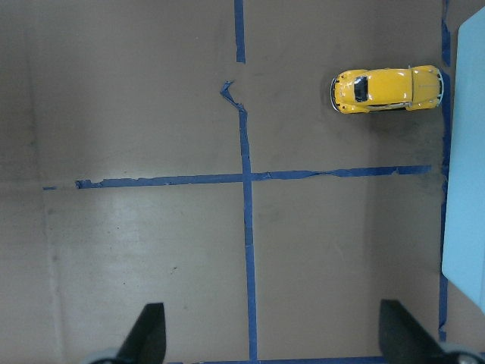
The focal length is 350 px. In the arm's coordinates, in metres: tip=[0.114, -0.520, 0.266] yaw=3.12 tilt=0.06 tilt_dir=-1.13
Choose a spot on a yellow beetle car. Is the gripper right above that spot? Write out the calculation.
Yellow beetle car: pixel (410, 89)
Going straight down, the gripper lands at: (261, 220)
Error right in the picture: about 0.159 m
Error up in the picture: about 0.144 m
Picture right, in the arm's axes = (cos(yaw), sin(yaw)) = (cos(3.12), sin(3.12)) = (-1.000, 0.022)
Picture up, in the arm's axes = (-sin(yaw), cos(yaw)) = (-0.022, -1.000)
Move = error right * picture right + error up * picture up = 0.159 * (-1.000, 0.022) + 0.144 * (-0.022, -1.000) = (-0.162, -0.141) m
New position = tip + move = (0.114, -0.520) + (-0.162, -0.141) = (-0.048, -0.661) m
Length of the move = sqrt((-0.162)^2 + (-0.141)^2) = 0.215 m
Lined up (within 0.02 m)? 0.215 >= 0.02, so no
